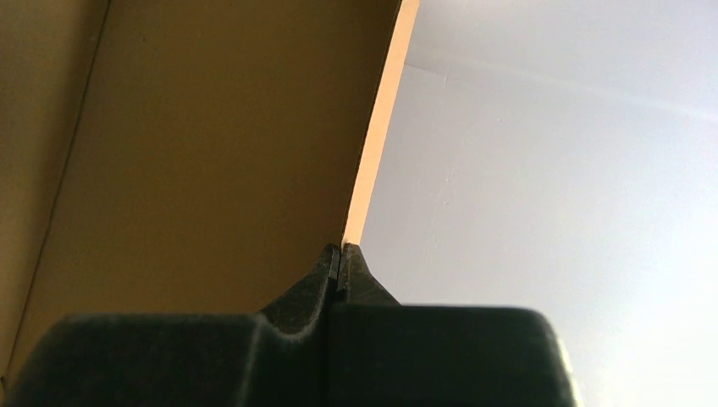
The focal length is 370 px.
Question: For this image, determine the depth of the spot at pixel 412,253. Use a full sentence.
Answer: From the lens, the spot at pixel 412,253 is about 654 mm away.

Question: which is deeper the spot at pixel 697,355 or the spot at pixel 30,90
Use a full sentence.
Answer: Comparing how far the spot at pixel 697,355 and the spot at pixel 30,90 are from the camera, the farther is the spot at pixel 697,355.

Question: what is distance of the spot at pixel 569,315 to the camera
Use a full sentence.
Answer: In this image, the depth of the spot at pixel 569,315 is roughly 641 mm.

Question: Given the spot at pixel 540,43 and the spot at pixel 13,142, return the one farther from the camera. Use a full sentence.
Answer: Of the spot at pixel 540,43 and the spot at pixel 13,142, the more remote from the camera is the spot at pixel 540,43.

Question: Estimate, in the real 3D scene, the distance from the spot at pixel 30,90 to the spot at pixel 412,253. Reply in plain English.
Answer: Straight-line distance, the spot at pixel 30,90 to the spot at pixel 412,253: 555 mm.

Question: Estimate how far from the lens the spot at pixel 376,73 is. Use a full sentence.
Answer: The picture puts the spot at pixel 376,73 at a depth of 178 mm.

